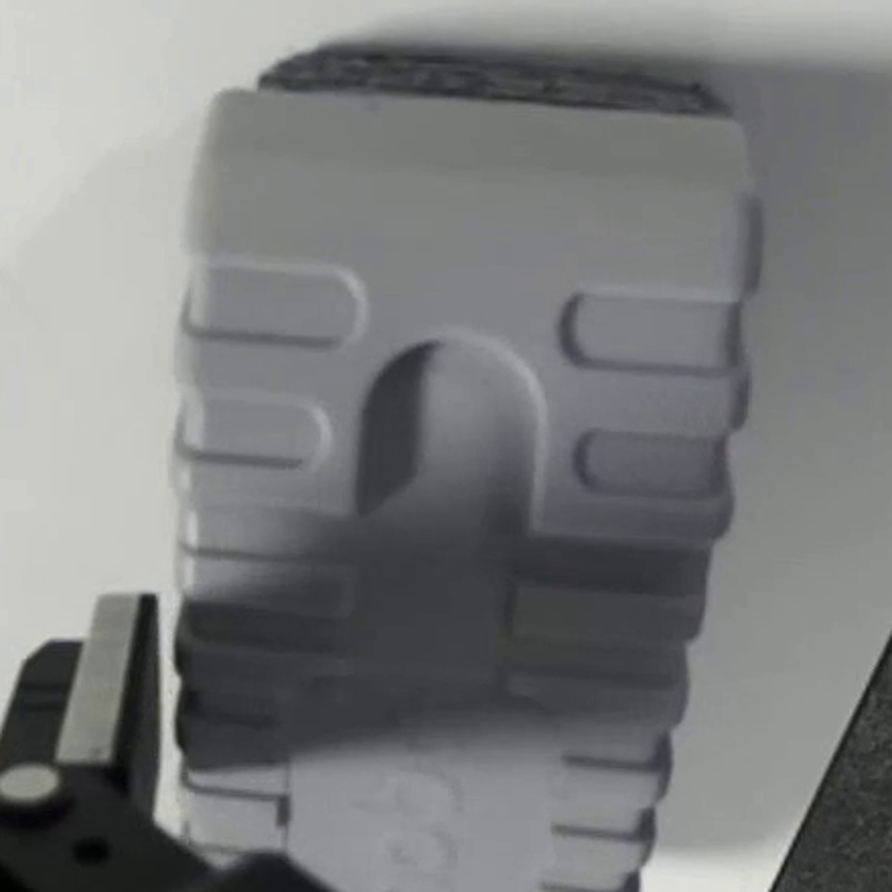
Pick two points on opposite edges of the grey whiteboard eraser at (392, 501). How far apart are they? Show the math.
Physical size ≈ 5.5 cm
Endpoints: (173, 480), (724, 533)
Size in pixels = sqrt((724 - 173)^2 + (533 - 480)^2) = 554 px
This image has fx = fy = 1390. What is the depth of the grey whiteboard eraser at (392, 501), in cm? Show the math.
Depth = focal length * physical size / size in pixels = 1390 * 5.5 / 554 = 13.8 cm
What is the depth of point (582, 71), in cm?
15.9
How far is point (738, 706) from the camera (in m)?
0.214
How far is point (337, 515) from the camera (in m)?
0.139
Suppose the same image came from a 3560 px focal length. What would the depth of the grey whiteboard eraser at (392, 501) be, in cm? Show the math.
Depth = focal length * physical size / size in pixels = 3560 * 5.5 / 554 = 35.3 cm
